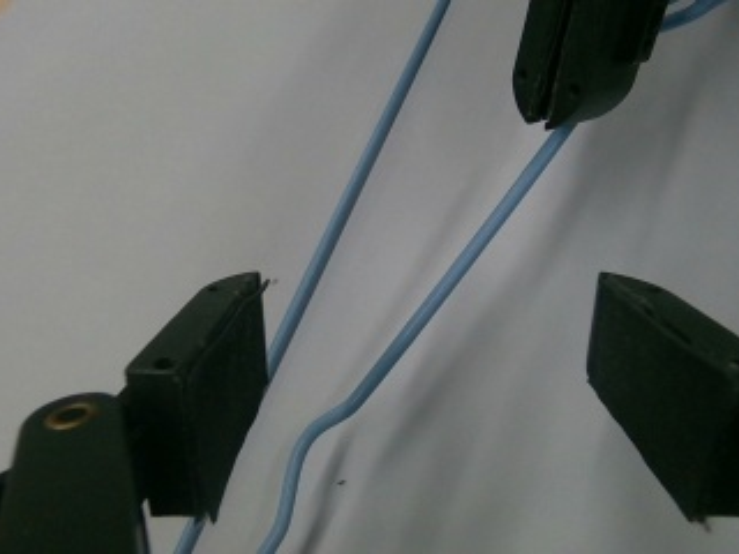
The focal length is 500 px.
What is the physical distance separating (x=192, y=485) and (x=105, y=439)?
0.016 m

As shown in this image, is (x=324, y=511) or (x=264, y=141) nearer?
(x=324, y=511)

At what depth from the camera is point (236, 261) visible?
197mm

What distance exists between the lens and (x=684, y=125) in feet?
0.564

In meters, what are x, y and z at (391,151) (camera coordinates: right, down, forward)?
(0.009, -0.050, 0.201)

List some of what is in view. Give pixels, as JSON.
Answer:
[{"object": "bent hanger wire", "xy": [488, 236]}]

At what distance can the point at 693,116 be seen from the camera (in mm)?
172

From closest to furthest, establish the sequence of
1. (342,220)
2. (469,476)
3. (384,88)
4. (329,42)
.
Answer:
(469,476) < (342,220) < (384,88) < (329,42)

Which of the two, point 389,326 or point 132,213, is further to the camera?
point 132,213

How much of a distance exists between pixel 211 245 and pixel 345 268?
0.060 meters

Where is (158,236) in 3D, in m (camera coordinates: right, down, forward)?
(-0.090, -0.017, 0.214)

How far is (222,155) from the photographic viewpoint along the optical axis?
0.224m

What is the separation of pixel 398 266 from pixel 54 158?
0.640 ft

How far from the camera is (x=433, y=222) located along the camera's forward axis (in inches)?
7.18

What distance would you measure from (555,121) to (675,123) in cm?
8.0

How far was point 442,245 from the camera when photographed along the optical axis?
177 mm

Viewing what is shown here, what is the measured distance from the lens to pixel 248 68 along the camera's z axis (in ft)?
0.805

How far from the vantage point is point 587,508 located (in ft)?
0.435
